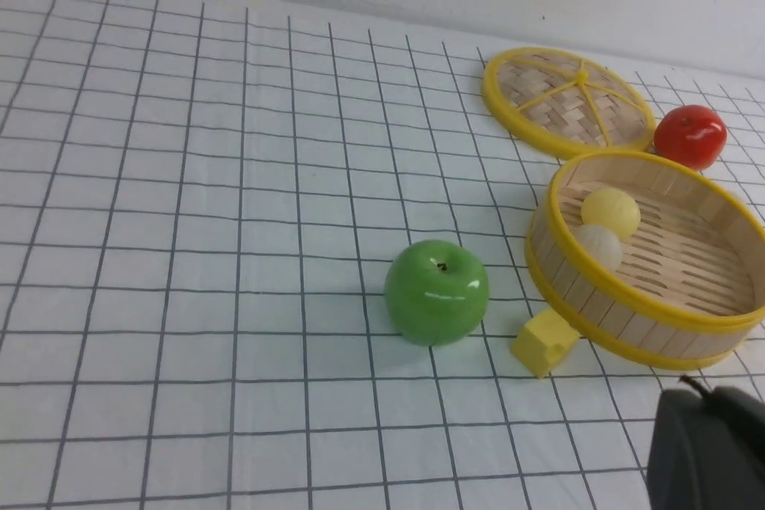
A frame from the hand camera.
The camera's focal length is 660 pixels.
width across the green apple at (437, 276): 3.1 inches
camera range to the green apple at (437, 276): 18.7 inches
